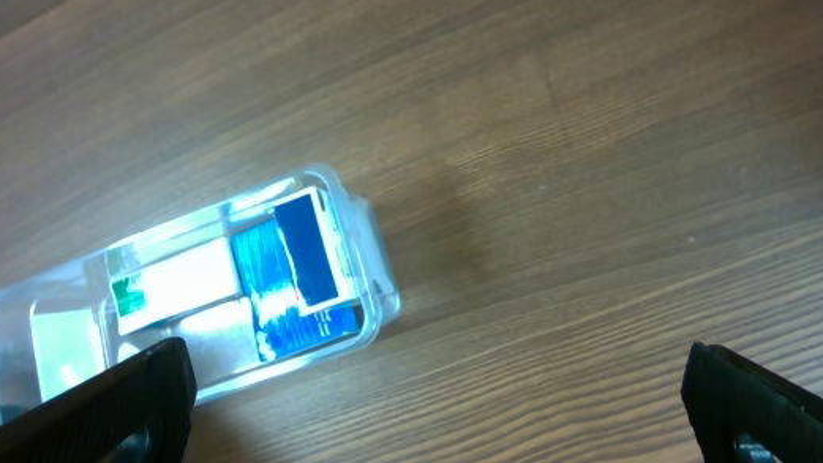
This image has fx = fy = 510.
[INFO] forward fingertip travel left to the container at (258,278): 275 millimetres
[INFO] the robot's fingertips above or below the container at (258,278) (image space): below
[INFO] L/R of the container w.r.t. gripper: left
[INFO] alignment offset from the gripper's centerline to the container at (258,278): left by 161 millimetres, then down by 180 millimetres
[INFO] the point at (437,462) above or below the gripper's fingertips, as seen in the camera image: below
